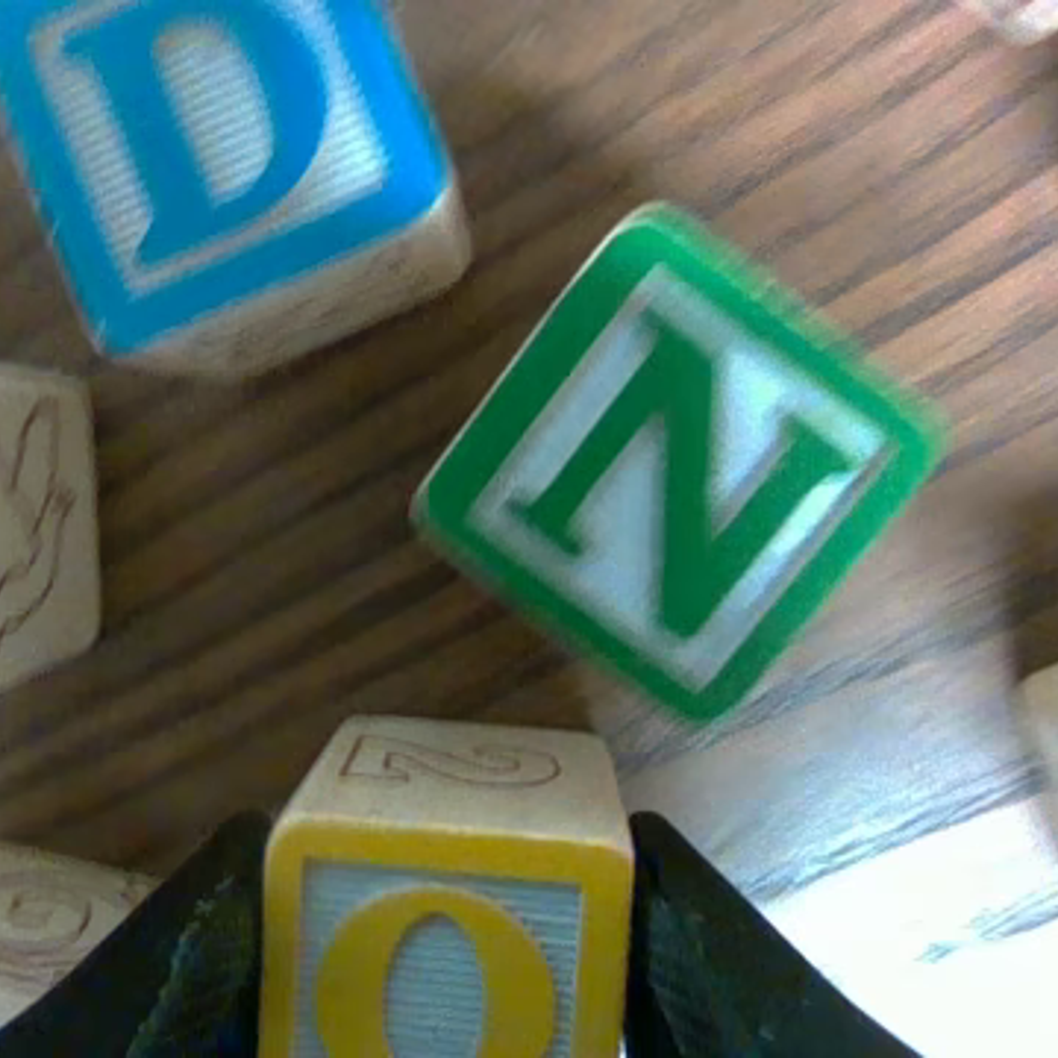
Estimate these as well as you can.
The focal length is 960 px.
Prompt: If this picture were rotated 180 degrees, would the green-lettered cube located at (686, 459) end up to the right or left of the yellow cube located at (451, 836)?
Response: left

Prompt: With y growing downward, would a filter keeping objects whose y is greater than the y of the yellow cube located at (451, 836) keep the green-lettered cube located at (686, 459)?
Response: no

Prompt: To place a cup beside the green-lettered cube located at (686, 459) on the side away from the yellow cube located at (451, 836), should it go left or right of the green-lettered cube located at (686, 459) in the image?
Response: right

Prompt: A scanner reads this picture one horizontal line at a time, beginning with the top line. Which of the yellow cube located at (451, 836) or the green-lettered cube located at (686, 459) does it reach first?
Response: the green-lettered cube

